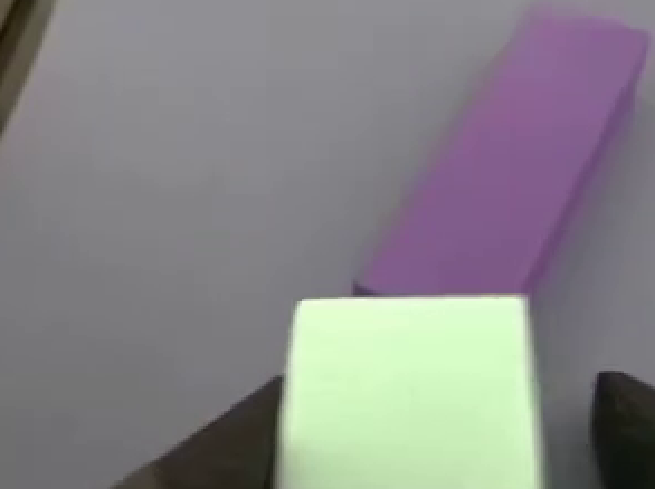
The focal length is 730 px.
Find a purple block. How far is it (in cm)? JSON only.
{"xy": [470, 242], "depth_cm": 11.7}
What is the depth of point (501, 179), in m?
0.123
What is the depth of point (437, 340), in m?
0.093
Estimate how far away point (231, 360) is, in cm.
12.4
